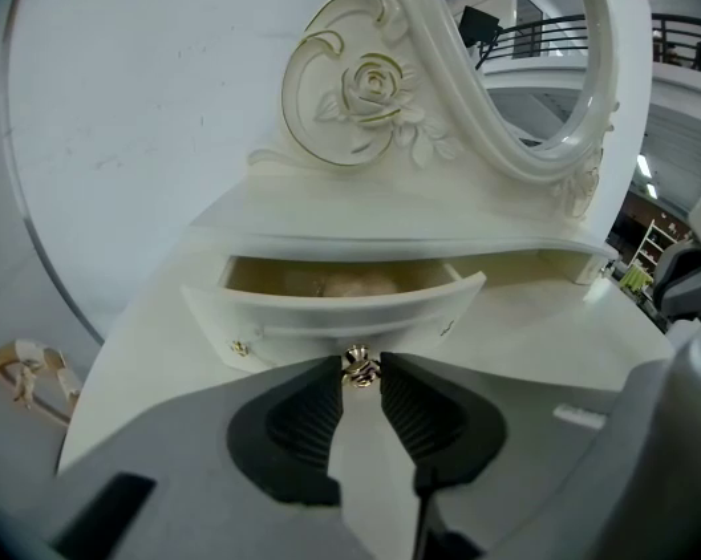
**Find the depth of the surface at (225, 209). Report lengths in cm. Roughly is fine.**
~12cm

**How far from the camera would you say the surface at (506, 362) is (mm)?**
~165mm

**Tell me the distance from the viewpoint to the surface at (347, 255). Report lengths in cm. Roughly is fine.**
~11cm

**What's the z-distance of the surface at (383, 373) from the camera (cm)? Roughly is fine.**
~11cm

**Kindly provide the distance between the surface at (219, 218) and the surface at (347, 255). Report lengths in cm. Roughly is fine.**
~8cm

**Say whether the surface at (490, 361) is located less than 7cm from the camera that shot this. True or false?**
false

